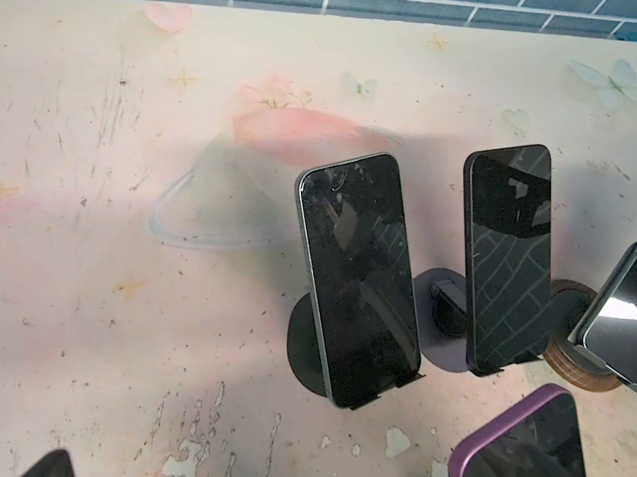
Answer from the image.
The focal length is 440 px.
With col = 1 - int(2 * x / width), which index would the wooden stand near <572, 360> get, column 0 or column 1?
Answer: column 0
Turn this photo upside down. Is the gripper then to the left or right of the purple phone near <518, 476>?
Answer: right
